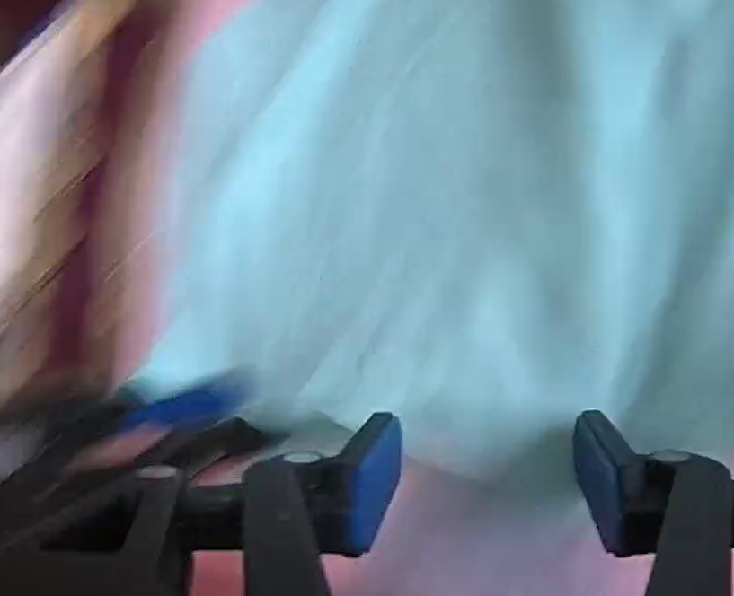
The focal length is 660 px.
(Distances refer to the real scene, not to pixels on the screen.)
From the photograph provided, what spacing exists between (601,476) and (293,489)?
49mm

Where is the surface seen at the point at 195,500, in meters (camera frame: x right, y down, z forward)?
(-0.025, 0.028, 0.089)

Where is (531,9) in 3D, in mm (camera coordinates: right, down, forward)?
(57, -105, 221)

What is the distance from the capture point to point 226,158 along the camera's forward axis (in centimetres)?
36.1

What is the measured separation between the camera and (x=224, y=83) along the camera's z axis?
40.0cm

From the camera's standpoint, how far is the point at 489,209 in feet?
0.697

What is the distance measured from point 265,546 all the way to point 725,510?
56 millimetres

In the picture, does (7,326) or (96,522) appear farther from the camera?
(7,326)

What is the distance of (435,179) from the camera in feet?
0.779

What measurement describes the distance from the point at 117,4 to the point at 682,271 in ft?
1.963

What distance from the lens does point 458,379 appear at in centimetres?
20.5

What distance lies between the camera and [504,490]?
0.182 metres

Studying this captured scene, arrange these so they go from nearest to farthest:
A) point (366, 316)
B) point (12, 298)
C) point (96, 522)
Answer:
1. point (96, 522)
2. point (366, 316)
3. point (12, 298)

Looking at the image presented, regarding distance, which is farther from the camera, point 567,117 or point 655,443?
point 567,117

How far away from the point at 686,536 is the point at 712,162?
0.391 feet

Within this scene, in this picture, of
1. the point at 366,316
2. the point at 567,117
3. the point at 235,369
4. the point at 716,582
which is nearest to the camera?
the point at 716,582

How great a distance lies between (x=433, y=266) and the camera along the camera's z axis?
0.227 metres

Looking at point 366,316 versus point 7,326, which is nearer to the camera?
point 366,316

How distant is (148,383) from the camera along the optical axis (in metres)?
0.375

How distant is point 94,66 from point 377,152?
41.4cm

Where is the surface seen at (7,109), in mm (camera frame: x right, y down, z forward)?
(-301, -146, 476)

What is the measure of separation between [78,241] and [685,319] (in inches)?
19.31

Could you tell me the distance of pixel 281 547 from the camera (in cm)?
7.3
